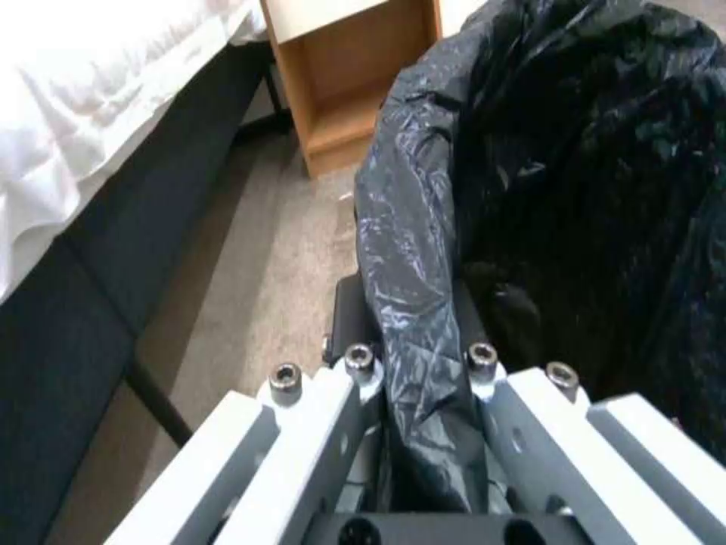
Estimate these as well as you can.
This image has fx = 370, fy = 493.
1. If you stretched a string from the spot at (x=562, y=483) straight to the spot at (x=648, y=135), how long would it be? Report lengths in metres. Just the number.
0.163
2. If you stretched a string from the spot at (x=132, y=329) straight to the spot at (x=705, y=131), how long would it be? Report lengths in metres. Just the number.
0.531
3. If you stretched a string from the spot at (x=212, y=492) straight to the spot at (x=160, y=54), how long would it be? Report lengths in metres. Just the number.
0.581
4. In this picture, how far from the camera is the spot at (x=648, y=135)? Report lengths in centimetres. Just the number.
17.2
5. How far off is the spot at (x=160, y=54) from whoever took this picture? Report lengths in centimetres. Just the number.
52.0
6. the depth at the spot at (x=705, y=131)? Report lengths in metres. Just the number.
0.161
